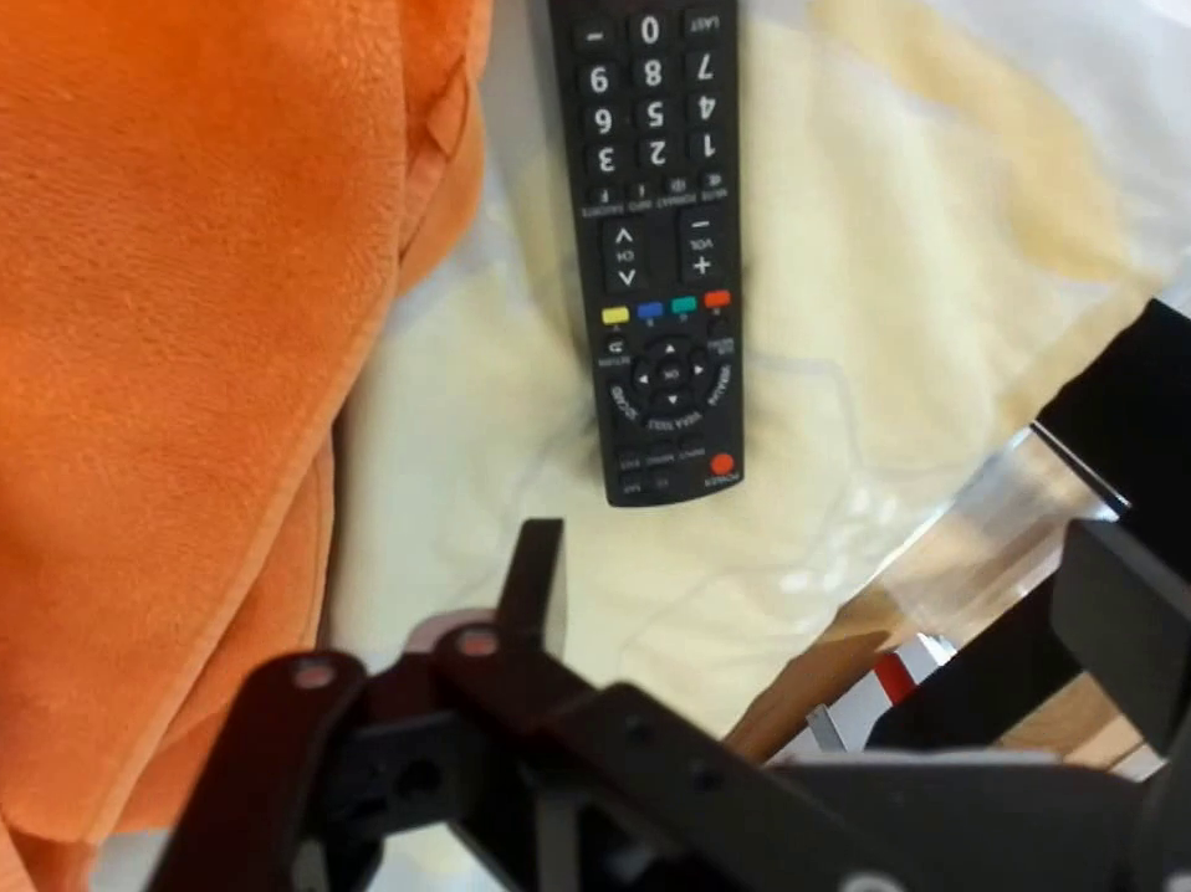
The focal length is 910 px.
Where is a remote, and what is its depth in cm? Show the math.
Location: (659, 271)
Opposite edges: (578, 253), (740, 250)
Apparent size = √((740 − 578)² + (253 − 250)²) = 162 px
Actual size ≈ 5.1 cm
Distance = focal length × actual size ÷ apparent size = 910 × 5.1 ÷ 162 = 28.6 cm
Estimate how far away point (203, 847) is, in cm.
8.2
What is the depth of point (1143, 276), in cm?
34.4
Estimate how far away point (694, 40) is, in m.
0.246
